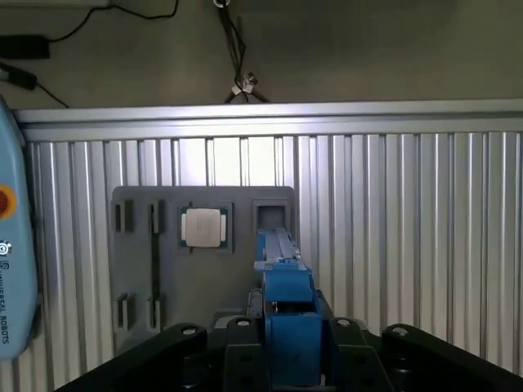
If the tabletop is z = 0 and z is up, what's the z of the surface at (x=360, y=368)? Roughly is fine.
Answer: 290mm
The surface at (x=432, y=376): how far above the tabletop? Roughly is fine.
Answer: 280mm
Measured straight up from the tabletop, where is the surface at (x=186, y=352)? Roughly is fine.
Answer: 275mm
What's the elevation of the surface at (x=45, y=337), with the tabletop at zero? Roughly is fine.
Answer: 0mm
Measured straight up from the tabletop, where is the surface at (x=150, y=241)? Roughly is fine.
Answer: 21mm
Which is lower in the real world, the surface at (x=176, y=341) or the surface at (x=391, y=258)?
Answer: The surface at (x=391, y=258)
